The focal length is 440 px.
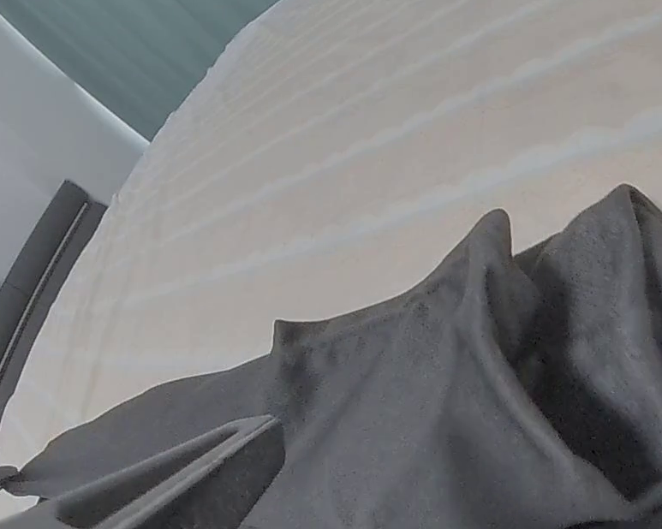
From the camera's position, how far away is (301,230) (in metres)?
0.321

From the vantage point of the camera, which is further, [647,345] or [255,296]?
[255,296]

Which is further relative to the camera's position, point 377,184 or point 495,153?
point 377,184

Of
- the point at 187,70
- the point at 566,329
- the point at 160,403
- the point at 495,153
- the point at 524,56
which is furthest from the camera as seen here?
the point at 187,70

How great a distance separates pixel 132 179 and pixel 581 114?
1127 millimetres

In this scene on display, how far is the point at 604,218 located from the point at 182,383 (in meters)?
0.289

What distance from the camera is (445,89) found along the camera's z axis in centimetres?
27.9

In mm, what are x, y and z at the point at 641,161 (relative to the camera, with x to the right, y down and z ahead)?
(121, -39, 143)

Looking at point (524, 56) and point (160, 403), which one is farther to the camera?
point (160, 403)

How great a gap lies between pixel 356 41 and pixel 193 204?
277 millimetres

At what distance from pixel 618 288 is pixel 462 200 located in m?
0.112

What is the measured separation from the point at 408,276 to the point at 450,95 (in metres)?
0.136

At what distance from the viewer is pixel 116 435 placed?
0.343 meters

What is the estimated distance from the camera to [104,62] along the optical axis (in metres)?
2.131

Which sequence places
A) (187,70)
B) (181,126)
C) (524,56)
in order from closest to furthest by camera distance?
(524,56), (181,126), (187,70)

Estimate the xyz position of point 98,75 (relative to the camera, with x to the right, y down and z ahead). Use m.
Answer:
(-1.295, -0.937, 2.231)

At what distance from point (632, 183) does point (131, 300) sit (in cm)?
54.9

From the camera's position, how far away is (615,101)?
6.53 inches

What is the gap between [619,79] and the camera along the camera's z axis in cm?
17.0

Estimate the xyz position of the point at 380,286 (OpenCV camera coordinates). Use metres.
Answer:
(0.025, 0.011, 0.227)

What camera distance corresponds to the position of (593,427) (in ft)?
0.343

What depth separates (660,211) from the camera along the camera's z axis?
0.423 ft

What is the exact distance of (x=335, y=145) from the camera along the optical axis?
0.355 m
